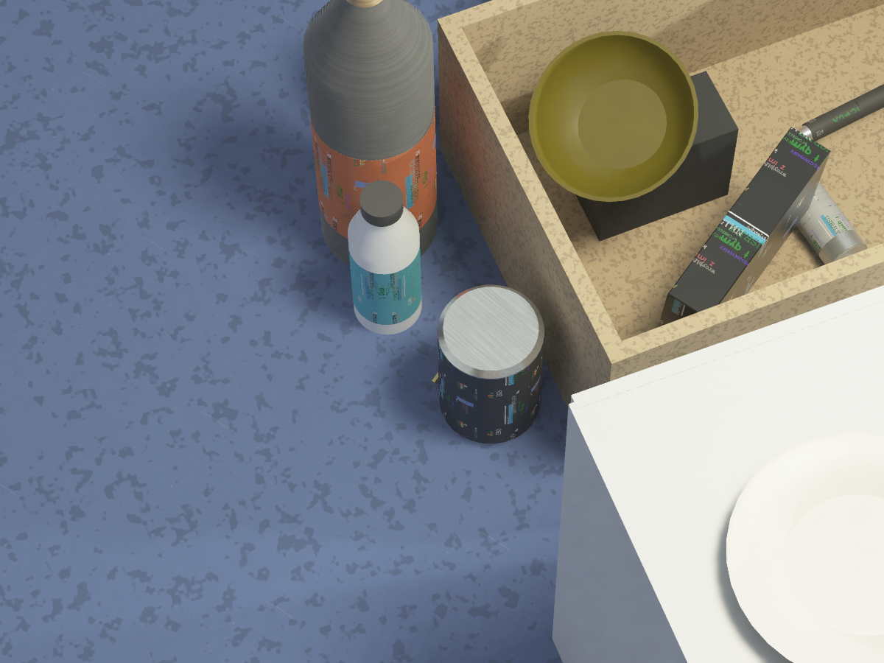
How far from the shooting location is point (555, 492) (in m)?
1.836

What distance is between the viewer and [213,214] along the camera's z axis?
1.950m

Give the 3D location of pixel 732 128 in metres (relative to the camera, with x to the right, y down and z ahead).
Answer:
(0.211, -0.147, 1.869)

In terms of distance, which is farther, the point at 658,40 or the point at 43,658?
the point at 658,40

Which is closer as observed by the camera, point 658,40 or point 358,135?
point 358,135

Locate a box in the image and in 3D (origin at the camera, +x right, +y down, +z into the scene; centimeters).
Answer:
(751, 229), at (21.5, -7.1, 179.6)

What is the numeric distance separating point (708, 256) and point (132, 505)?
1.458ft

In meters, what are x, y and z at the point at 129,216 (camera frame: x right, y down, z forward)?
(-0.237, -0.087, 1.950)

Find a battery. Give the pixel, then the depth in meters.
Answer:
(829,229), 1.897 meters

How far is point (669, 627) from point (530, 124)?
53.4 cm

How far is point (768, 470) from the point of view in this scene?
56.38 inches

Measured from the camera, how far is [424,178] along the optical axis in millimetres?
1845

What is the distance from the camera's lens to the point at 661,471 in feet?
4.755

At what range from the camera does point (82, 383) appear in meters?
1.883

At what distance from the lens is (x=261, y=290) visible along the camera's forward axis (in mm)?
1918

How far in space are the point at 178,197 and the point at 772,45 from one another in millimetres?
478

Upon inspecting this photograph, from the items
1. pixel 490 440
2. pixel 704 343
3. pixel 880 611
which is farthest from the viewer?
pixel 490 440

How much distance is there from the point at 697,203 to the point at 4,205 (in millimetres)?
525

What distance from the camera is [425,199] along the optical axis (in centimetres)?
187.0
